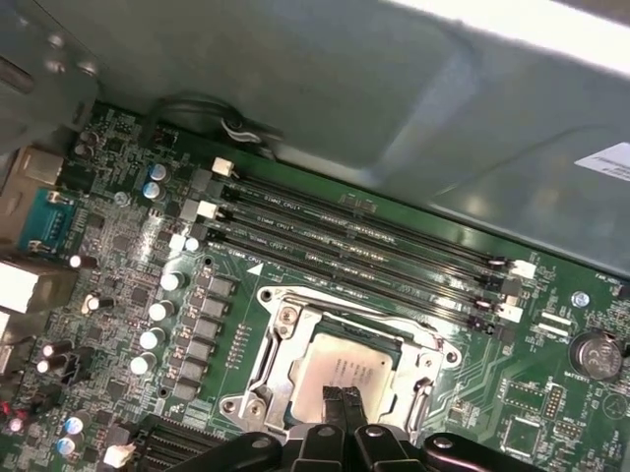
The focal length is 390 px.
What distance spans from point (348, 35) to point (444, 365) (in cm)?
15.9

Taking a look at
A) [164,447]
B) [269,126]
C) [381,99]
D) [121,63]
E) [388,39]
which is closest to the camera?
[388,39]

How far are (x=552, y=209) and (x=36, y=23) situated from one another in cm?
17.2

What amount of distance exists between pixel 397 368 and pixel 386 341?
0.01 m

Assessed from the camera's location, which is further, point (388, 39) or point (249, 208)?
point (249, 208)

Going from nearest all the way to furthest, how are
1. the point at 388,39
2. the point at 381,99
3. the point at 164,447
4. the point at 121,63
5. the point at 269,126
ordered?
the point at 388,39, the point at 381,99, the point at 121,63, the point at 269,126, the point at 164,447

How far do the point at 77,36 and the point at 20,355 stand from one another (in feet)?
0.47

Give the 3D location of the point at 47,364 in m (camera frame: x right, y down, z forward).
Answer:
(-0.120, 0.055, 0.172)

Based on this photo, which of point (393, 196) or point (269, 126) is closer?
point (269, 126)

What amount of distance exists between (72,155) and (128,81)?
0.06 metres

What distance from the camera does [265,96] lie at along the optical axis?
127mm

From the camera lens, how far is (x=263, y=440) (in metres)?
0.10

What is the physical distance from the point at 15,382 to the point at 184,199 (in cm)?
11.6

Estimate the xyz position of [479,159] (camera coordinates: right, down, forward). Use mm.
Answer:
(47, -23, 111)

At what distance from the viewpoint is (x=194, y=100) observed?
14.8cm

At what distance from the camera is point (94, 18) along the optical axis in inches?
4.07

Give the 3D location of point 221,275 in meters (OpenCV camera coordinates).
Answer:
(-0.045, 0.017, 0.187)

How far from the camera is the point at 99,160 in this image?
0.19 meters

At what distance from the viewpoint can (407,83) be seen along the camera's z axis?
0.09 metres

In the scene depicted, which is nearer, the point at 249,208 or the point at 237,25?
the point at 237,25

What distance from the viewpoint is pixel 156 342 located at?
0.584ft

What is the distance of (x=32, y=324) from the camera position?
0.574 feet

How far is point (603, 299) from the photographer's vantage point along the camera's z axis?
0.623 feet
